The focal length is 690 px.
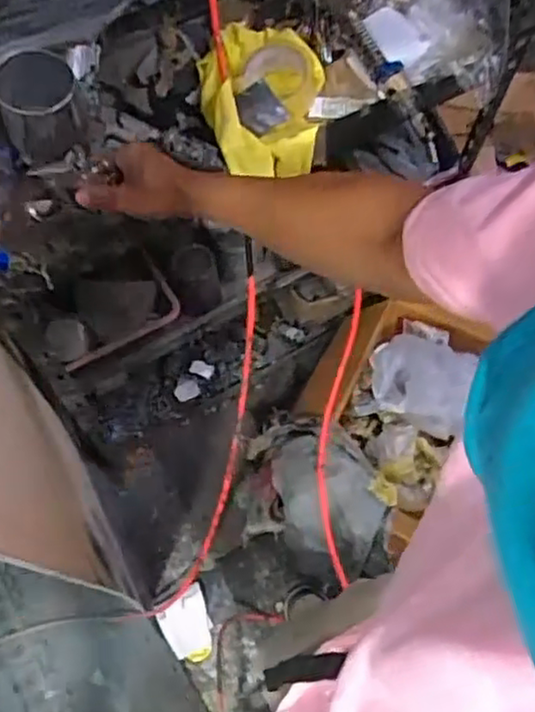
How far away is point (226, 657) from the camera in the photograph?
51.15 inches

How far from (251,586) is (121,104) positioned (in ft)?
3.024

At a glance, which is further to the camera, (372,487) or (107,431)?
(107,431)

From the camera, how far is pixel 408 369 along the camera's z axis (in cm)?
116.7

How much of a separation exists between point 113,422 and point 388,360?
0.592 m

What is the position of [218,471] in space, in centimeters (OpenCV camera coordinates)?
(-10.6, 24.6, 145.7)

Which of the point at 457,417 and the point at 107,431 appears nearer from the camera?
the point at 457,417

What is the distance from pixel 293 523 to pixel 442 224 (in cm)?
69.3

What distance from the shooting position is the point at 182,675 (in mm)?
1285

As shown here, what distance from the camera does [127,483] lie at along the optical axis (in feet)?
4.618

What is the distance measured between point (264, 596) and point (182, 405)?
42.2 centimetres

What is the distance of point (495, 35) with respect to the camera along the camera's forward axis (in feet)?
2.848

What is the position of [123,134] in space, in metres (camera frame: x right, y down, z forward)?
(-0.169, -0.260, 0.802)

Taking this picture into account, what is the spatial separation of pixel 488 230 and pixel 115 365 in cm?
77.8

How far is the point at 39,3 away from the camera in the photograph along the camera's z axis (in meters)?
1.019

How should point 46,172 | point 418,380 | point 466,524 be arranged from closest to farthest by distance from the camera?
point 466,524
point 46,172
point 418,380

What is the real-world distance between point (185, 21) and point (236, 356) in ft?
2.331

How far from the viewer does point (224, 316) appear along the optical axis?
1114mm

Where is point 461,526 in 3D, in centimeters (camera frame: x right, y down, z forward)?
(10.4, 9.2, 37.0)

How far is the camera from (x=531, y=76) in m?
1.358

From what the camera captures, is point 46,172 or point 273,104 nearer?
point 46,172

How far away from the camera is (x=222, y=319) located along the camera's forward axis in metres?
1.108

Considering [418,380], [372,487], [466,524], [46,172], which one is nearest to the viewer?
[466,524]
